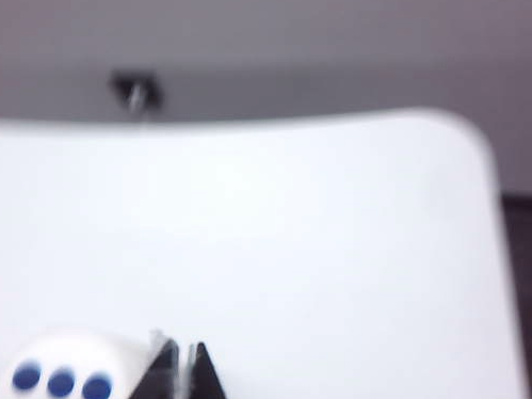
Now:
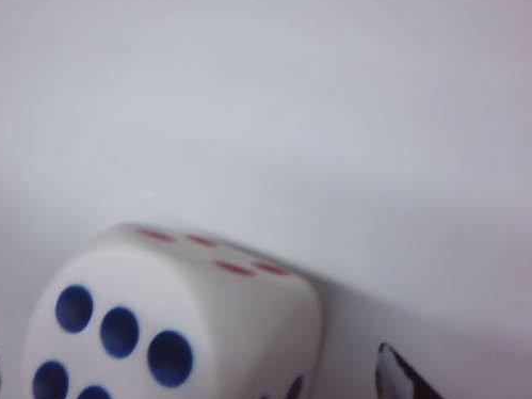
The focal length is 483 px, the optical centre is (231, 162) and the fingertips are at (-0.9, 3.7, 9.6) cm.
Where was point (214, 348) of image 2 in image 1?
[125, 374]
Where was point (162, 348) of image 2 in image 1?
[92, 383]
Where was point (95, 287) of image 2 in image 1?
[42, 358]
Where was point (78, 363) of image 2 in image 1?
out of view
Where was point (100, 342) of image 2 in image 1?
[47, 391]
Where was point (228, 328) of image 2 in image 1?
[132, 364]
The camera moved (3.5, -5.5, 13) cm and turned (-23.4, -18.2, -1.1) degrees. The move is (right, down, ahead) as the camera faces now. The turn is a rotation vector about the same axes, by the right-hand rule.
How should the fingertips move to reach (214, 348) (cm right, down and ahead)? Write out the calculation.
In image 1: (125, 374)
Lens distortion: small
With the camera's turn undone = (125, 374) rotated by (23.4, 18.2, 1.1) degrees = (283, 161)
Disparity in y = 161 - 348 = -187 px
Pixels from centre = 161 - 162 = -1 px
Depth = (focal length × move down - pixels from centre × move ahead) / disparity = (483 × (-5.5) - (-1) × 13) / (-187) = (-2656.5 - (-13)) / (-187) = -2643.5 / (-187) = 14.1 cm
Right of the camera = (x - centre x) × depth / focal length = (214 - 231) × 14.1 / 483 = -0.5 cm
Down from the camera = (y - centre y) × depth / focal length = (348 - 162) × 14.1 / 483 = 5.4 cm
From the fingertips = (right, down, depth) - fingertips = (-0.5, 5.4, 14.1) - (-0.9, 3.7, 9.6) = (0.4, 1.7, 4.5) cm
Between the fingers? no
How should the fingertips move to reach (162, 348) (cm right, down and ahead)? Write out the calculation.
In image 1: (92, 383)
Lens distortion: small
With the camera's turn undone = (92, 383) rotated by (23.4, 18.2, 1.1) degrees = (254, 166)
Disparity in y = 166 - 348 = -182 px
Pixels from centre = 166 - 162 = 4 px
Depth = (focal length × move down - pixels from centre × move ahead) / disparity = (483 × (-5.5) - 4 × 13) / (-182) = (-2656.5 - 52) / (-182) = -2708.5 / (-182) = 14.9 cm
Right of the camera = (x - centre x) × depth / focal length = (162 - 231) × 14.9 / 483 = -2.1 cm
Down from the camera = (y - centre y) × depth / focal length = (348 - 162) × 14.9 / 483 = 5.7 cm
From the fingertips = (right, down, depth) - fingertips = (-2.1, 5.7, 14.9) - (-0.9, 3.7, 9.6) = (-1.2, 2.0, 5.3) cm
Between the fingers? no
